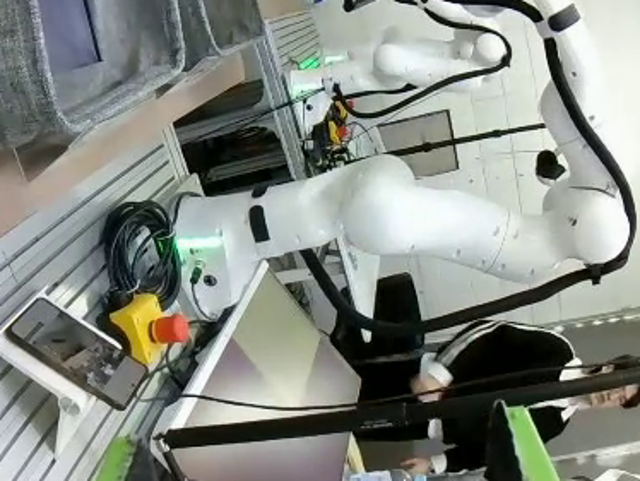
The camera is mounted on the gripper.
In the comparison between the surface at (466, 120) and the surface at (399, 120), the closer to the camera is the surface at (399, 120).
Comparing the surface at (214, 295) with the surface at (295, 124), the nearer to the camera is the surface at (214, 295).
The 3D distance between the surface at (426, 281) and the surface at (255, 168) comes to 188cm.
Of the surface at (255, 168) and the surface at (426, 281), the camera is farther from the surface at (426, 281).
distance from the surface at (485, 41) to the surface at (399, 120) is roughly 98cm
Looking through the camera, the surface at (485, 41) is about 189cm away.
